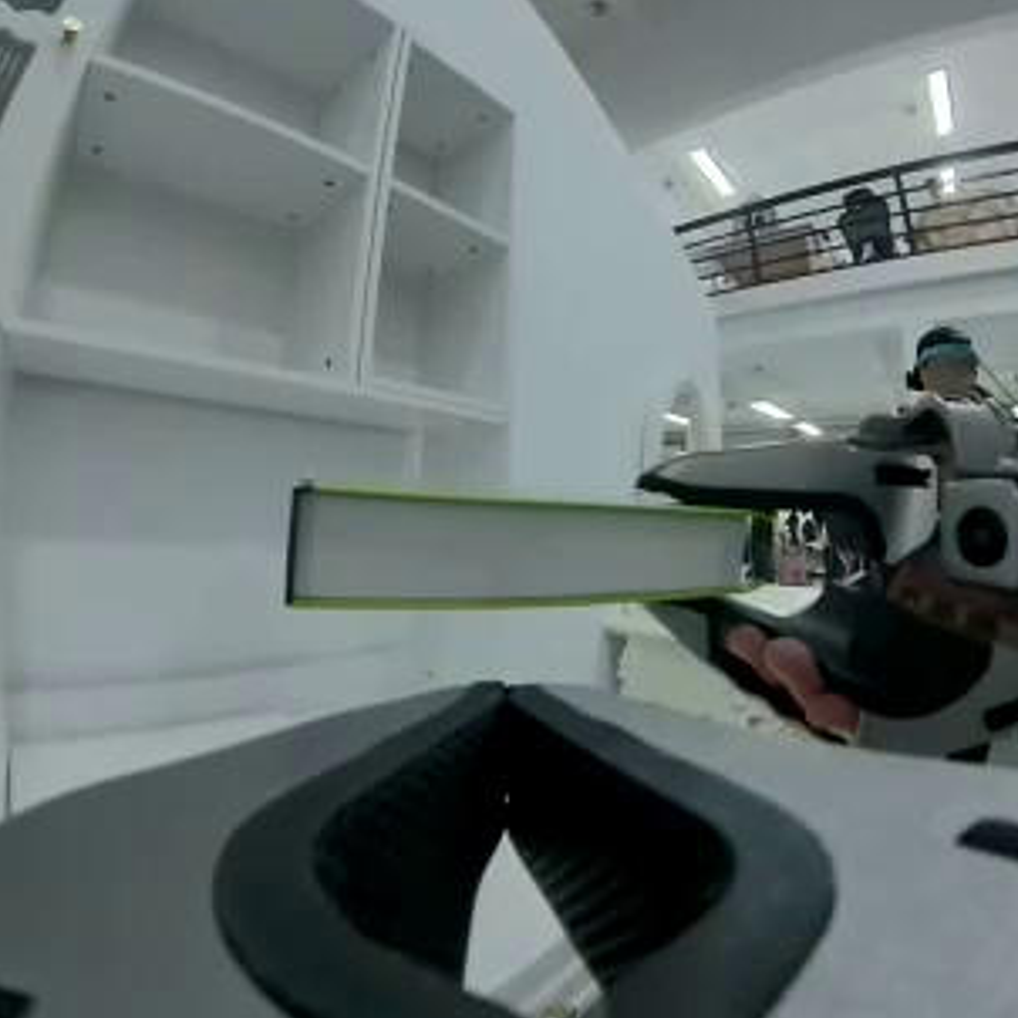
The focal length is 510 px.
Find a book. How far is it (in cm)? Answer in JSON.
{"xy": [514, 547], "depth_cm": 13.6}
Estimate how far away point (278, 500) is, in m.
0.788
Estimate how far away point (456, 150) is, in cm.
99.6
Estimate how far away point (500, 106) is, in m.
0.865
